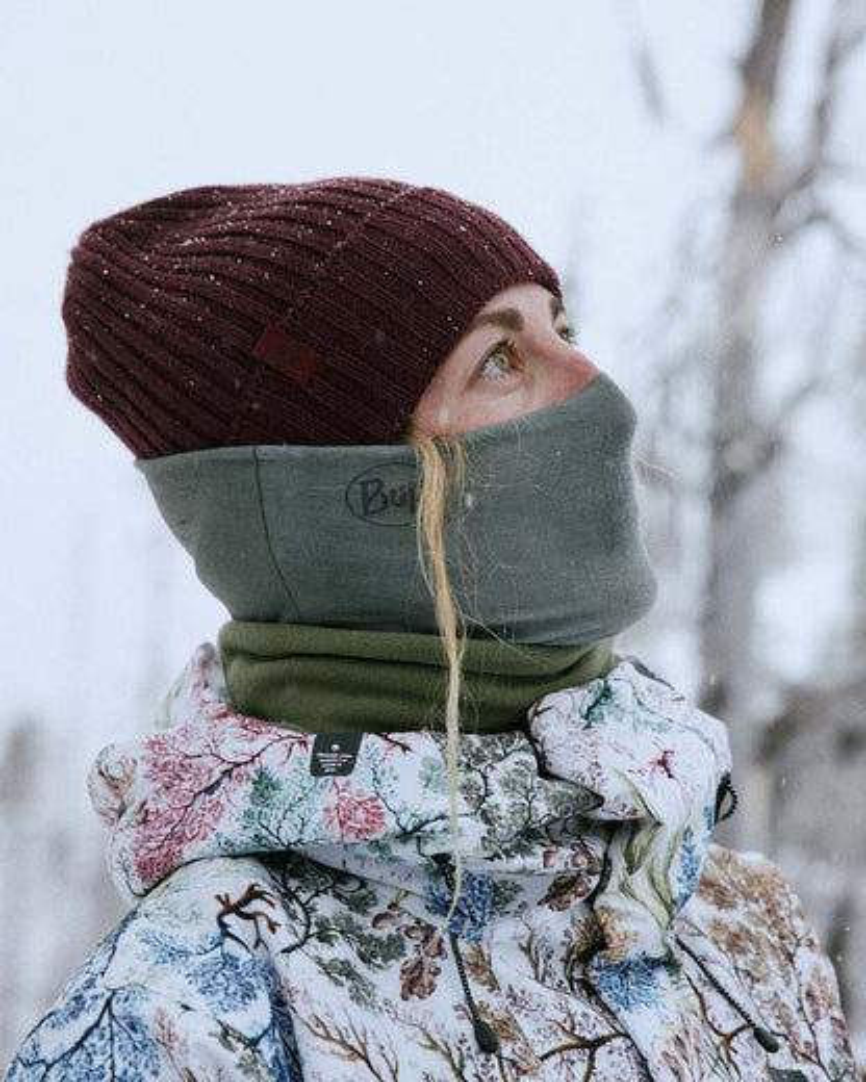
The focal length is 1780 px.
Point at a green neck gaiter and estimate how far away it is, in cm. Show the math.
Location: (390, 679)
Edge pixels: (227, 675), (602, 675)
Span in pixels = 602 - 227 = 375 px
Physical span ≈ 17.5 cm
Depth = focal length · physical span / span in pixels = 1780 · 17.5 / 375 = 83.1 cm
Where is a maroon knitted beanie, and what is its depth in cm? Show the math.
Location: (279, 311)
Edge pixels: (71, 348), (542, 261)
Span in pixels = √((542 - 71)² + (348 - 261)²) = 479 px
Physical span ≈ 23.3 cm
Depth = focal length · physical span / span in pixels = 1780 · 23.3 / 479 = 86.6 cm
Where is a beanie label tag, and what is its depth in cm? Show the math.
Location: (286, 354)
Edge pixels: (261, 338), (313, 371)
Span in pixels = √((313 - 261)² + (371 - 338)²) = 62 px
Physical span ≈ 2.9 cm
Depth = focal length · physical span / span in pixels = 1780 · 2.9 / 62 = 83.3 cm
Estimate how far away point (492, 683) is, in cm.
83.5
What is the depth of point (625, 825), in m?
0.825
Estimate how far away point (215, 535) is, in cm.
85.8
